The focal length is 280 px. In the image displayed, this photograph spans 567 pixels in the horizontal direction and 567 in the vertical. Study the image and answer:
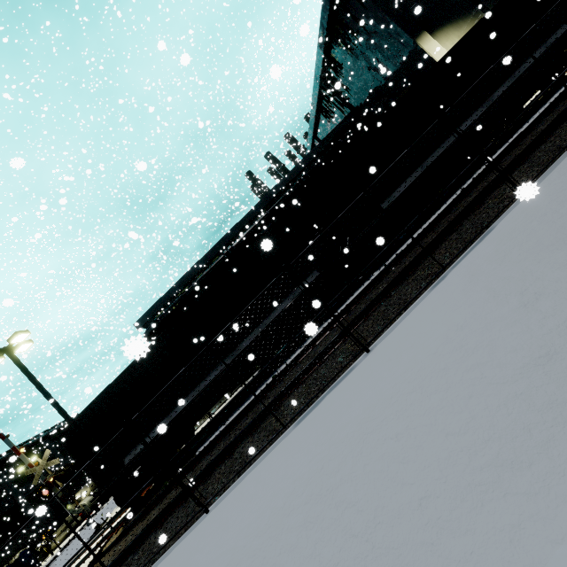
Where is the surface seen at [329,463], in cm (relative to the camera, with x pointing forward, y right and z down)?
(330, 53, 210)

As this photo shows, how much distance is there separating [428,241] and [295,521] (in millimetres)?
7312

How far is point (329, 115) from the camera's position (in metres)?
33.3

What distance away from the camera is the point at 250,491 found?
4445mm

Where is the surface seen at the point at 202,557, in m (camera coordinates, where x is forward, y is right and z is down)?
(3.94, -1.13, 3.81)

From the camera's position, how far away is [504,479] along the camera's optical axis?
2061 millimetres

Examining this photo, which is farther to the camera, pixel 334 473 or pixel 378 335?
pixel 378 335

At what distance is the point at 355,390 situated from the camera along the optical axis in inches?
171

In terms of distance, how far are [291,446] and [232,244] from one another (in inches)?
962

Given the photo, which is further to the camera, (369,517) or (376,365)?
(376,365)

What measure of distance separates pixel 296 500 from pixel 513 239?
464cm

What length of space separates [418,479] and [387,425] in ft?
2.04

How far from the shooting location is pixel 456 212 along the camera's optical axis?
8.05 metres

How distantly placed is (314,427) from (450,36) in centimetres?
2640

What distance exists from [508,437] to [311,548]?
2.05 m

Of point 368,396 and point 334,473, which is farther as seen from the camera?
point 368,396

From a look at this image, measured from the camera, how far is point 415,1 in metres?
19.4

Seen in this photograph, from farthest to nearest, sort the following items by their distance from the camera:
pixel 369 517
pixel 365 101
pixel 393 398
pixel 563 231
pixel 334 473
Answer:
pixel 365 101, pixel 563 231, pixel 393 398, pixel 334 473, pixel 369 517

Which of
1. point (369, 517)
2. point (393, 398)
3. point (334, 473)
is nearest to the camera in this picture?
point (369, 517)

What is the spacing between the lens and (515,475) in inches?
80.0

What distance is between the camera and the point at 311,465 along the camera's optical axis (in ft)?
11.7

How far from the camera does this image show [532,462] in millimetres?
2016

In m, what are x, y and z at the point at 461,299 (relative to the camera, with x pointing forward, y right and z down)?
(4.00, 2.51, 0.23)
